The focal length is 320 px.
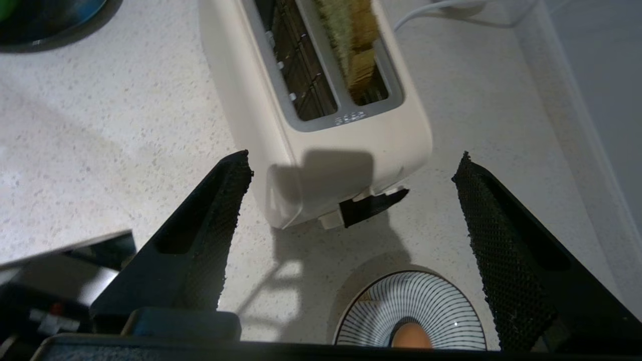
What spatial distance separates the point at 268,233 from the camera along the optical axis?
1.162 ft

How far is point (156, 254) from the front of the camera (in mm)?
76

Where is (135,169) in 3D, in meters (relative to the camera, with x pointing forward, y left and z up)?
(0.328, 0.191, 0.012)

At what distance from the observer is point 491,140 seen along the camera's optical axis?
18.61 inches

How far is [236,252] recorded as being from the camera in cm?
34.2

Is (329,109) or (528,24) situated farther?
(528,24)

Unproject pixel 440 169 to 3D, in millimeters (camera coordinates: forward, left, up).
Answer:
(437, -159, 16)

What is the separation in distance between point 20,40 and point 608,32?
2.245 feet

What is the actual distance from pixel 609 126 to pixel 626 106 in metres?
0.034

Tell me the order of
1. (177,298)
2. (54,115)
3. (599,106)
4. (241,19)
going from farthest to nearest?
(599,106) → (54,115) → (241,19) → (177,298)

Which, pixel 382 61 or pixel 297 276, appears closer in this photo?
pixel 382 61

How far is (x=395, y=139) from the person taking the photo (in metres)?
0.228

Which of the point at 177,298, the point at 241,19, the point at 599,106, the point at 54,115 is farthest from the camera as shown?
the point at 599,106

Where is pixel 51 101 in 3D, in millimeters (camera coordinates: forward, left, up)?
(317, 269, 79)

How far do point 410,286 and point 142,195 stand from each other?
307 mm

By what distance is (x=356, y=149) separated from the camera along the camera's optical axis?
0.713ft

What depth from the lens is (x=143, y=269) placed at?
7.2cm

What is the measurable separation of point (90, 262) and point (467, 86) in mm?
516

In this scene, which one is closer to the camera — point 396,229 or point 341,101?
point 341,101

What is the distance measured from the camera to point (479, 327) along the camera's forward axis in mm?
373

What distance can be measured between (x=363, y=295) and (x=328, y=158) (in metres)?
0.205

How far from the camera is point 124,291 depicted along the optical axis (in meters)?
0.067

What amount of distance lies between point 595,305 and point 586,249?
1.789ft
